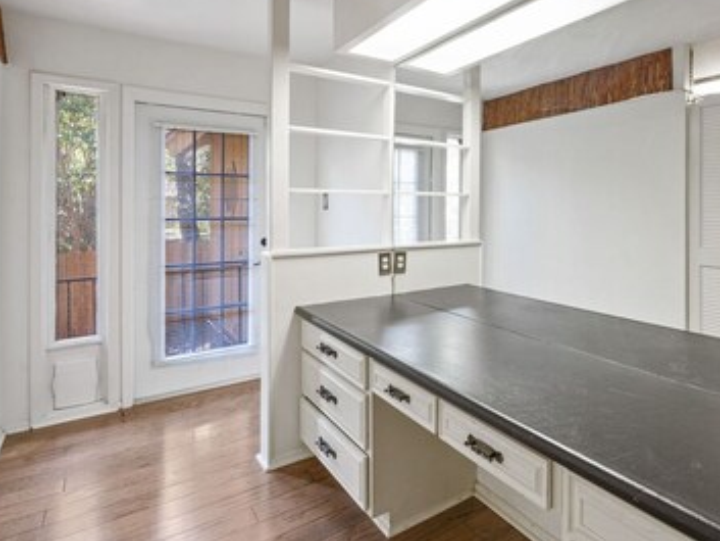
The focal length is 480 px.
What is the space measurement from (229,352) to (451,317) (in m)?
2.25

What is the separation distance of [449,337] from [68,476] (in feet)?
6.75

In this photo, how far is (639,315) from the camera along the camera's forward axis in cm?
300

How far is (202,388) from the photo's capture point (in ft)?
12.6

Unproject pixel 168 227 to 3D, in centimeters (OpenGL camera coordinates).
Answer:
(-122, 33, -357)

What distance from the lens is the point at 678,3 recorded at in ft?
6.39

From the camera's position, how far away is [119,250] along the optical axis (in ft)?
11.2

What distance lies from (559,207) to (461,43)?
1988 mm

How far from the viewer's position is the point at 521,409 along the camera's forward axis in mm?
1122

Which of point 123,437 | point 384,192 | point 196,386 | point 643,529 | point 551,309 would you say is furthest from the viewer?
point 196,386

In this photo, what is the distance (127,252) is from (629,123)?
11.3ft

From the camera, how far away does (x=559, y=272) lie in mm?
3629

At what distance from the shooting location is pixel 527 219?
3.91 meters

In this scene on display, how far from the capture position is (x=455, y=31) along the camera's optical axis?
75.5 inches

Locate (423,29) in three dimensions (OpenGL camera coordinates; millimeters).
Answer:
(289, 1059, -1958)

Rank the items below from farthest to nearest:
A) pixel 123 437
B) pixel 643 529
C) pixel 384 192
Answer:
pixel 123 437 > pixel 384 192 > pixel 643 529

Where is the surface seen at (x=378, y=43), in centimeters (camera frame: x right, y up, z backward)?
(11, 109, -219)

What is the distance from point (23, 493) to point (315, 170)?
2.54m

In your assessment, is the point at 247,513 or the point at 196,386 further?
the point at 196,386

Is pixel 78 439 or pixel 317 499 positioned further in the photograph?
pixel 78 439

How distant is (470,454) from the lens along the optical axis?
128 cm

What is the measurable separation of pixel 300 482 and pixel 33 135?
247 centimetres

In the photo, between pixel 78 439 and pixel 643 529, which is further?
pixel 78 439
